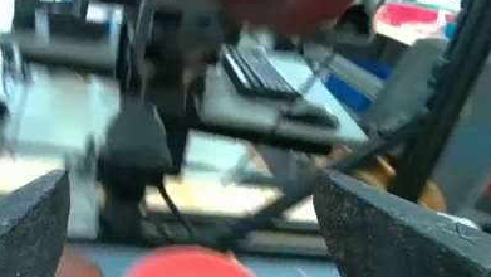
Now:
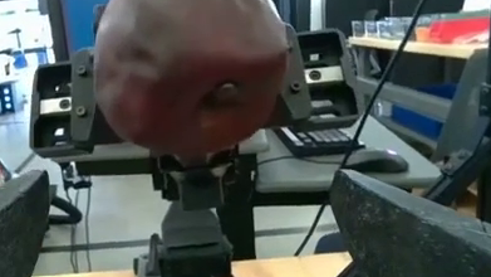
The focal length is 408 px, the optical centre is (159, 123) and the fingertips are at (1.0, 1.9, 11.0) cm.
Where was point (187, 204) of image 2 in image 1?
[149, 101]
